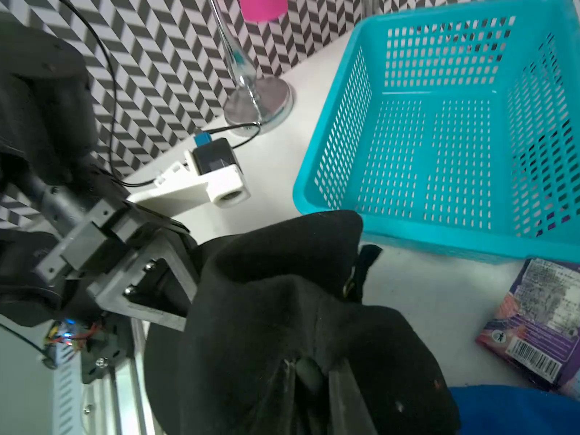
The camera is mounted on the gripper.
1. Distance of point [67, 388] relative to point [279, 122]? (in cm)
51.6cm
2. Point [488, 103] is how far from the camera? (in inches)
15.5in
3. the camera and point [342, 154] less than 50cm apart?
yep
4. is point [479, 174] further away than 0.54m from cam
nope
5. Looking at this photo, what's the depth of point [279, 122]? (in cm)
49.9cm
